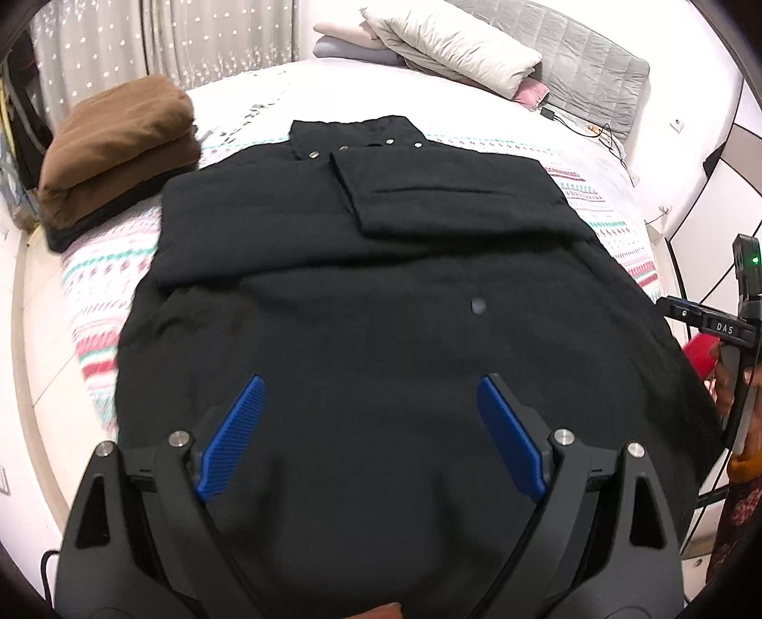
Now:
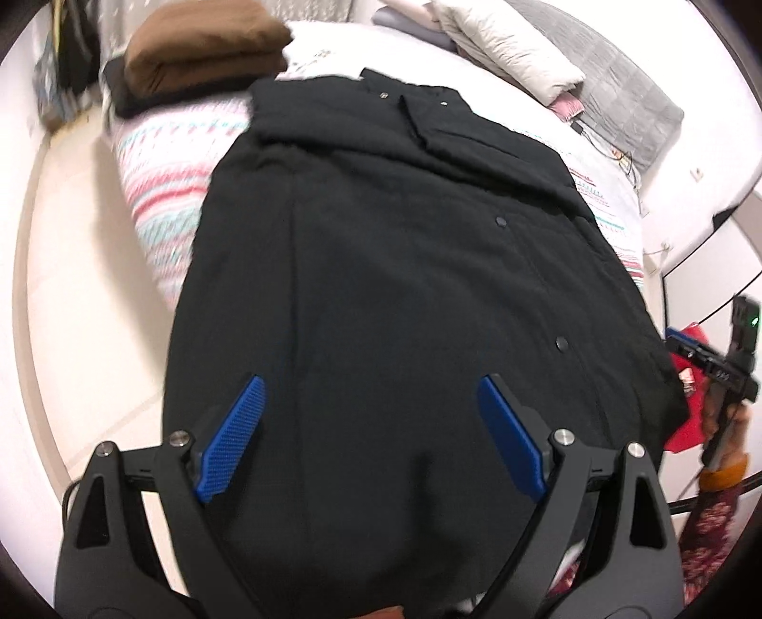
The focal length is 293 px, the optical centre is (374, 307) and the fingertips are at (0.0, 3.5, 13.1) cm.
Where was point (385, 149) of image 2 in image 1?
[307, 251]
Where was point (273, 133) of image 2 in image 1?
[166, 279]
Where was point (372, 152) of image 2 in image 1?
[289, 266]
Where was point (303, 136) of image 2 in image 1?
[199, 274]
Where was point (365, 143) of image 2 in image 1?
[280, 251]
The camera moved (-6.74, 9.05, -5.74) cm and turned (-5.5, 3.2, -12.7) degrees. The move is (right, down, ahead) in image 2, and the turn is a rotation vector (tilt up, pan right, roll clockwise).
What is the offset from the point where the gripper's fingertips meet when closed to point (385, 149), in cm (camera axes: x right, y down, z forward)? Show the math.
In image 1: (307, 251)
Lens distortion: large, but it mostly cancels out here
Without the rotation = (307, 251) rotated by (5.5, -3.2, 12.7) degrees = (305, 205)
Parallax in x = 305 − 385 = -80 px
Pixels from centre = 305 − 374 = -69 px
Depth = (focal length × move right − pixels from centre × move ahead) ÷ parallax = (293 × (-6.74) − (-69) × (-5.74)) ÷ (-80) = (-1974.82 − 396.06) ÷ (-80) = -2370.88 ÷ (-80) = 29.6 cm
Right of the camera ≈ 1.3 cm
Down from the camera ≈ -17.8 cm
Offset = (right, down, depth) − fingertips = (1.3, -17.8, 29.6) − (0.0, 3.5, 13.1) = (1.3, -21.3, 16.5) cm
Between the fingers? no
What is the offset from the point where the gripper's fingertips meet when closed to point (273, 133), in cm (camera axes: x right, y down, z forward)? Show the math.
In image 1: (166, 279)
Lens distortion: too large to triangulate
Depth by eye ≈ 24.6 cm
Right of the camera ≈ -10.2 cm
Down from the camera ≈ -17.7 cm
Offset = (right, down, depth) − fingertips = (-10.2, -17.7, 24.6) − (0.0, 3.5, 13.1) = (-10.2, -21.2, 11.5) cm
Between the fingers? no
